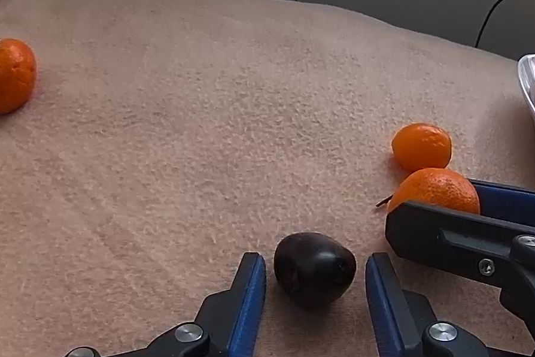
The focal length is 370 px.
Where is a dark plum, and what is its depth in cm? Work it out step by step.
Location: (315, 268)
Opposite edges: (277, 246), (345, 291)
Span in pixels = sqrt((345 - 277)**2 + (291 - 246)**2) = 82 px
Actual span ~ 2.7 cm
Distance = focal length * actual span / span in pixels = 370 * 2.7 / 82 = 12.2 cm
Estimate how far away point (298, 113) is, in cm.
18.0
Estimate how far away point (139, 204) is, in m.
0.128
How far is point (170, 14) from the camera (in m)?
0.213
